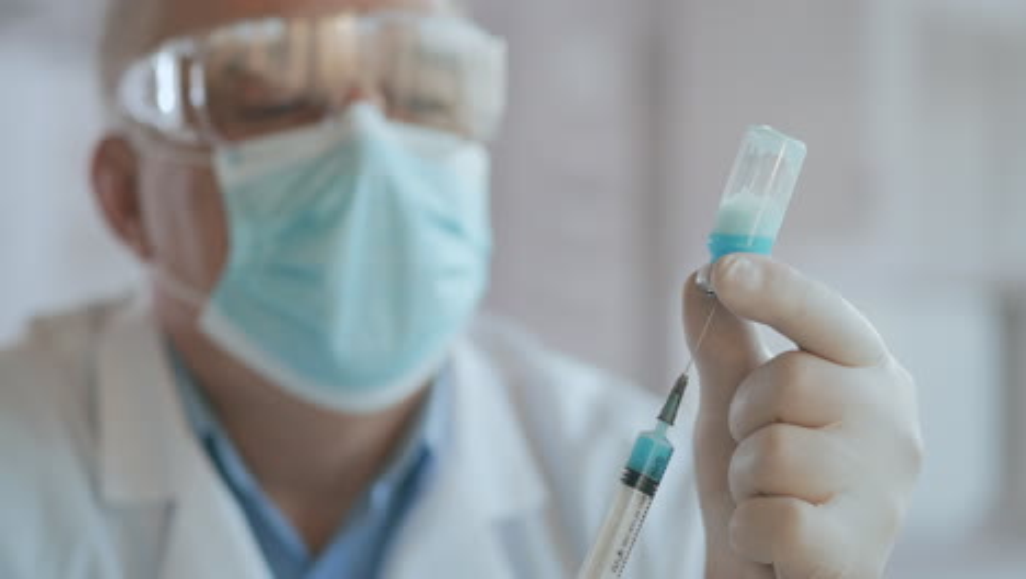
Question: Tell me how far it is between the clear protective goggles near (321,77) and the surgical face mask near (351,255). Answer in a sentence.
Answer: It comes to 0.080 m.

Question: Compared with the point at (867,88), is the clear protective goggles near (321,77) closer to the camera? Return a boolean.
Answer: true

Question: Report the depth value at the surgical face mask near (351,255). Answer in a sentence.
Answer: That's 0.605 m.

